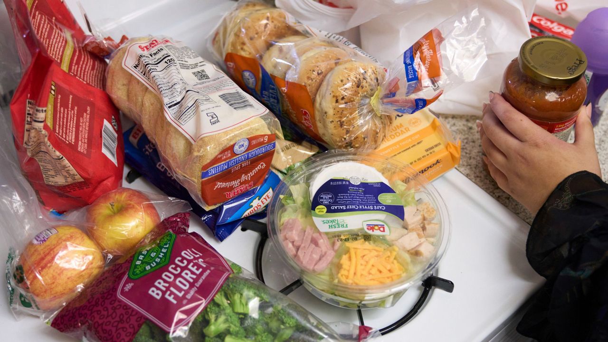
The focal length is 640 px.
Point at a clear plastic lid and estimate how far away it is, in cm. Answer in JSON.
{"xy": [358, 225], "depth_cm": 59.1}
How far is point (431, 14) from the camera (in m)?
0.759
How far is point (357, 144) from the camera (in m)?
0.684
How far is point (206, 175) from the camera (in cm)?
59.8
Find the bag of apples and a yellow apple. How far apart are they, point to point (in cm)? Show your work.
Bag of apples: at (79, 248), depth ≈ 58.7 cm
Yellow apple: at (59, 265), depth ≈ 57.2 cm
Difference across the image ≈ 1.9 cm
Depth difference = 58.7 − 57.2 = 1.5 cm
Straight-line distance = √(difference across the image² + depth difference²) = √(1.9² + 1.5²) = 2.4 cm
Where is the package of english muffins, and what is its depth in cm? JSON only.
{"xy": [193, 117], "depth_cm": 60.5}
